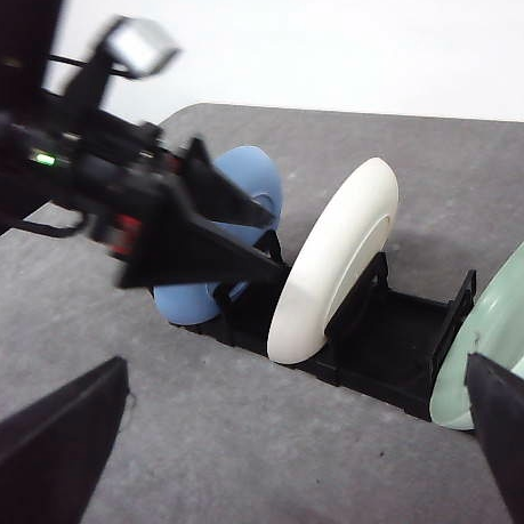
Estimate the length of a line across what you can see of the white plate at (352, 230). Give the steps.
True size ≈ 18.2 cm
Edges: (273, 360), (390, 166)
Size in pixels = sqrt((390 - 273)^2 + (360 - 166)^2) = 227 px
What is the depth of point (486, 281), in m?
0.530
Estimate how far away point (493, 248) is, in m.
0.564
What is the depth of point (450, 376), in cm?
43.0
